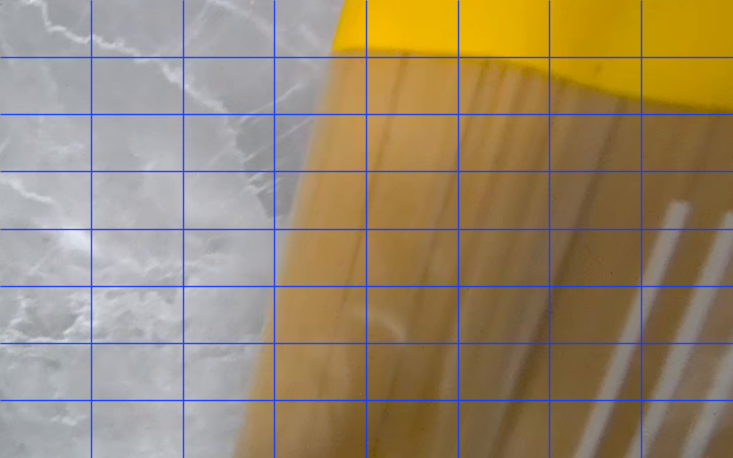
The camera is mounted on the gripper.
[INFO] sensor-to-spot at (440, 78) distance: 89 mm
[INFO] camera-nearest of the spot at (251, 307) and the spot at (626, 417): the spot at (626, 417)
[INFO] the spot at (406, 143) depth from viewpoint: 87 mm
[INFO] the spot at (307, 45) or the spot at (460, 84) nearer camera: the spot at (460, 84)
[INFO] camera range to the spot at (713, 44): 92 mm
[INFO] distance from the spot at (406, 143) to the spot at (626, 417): 46 mm
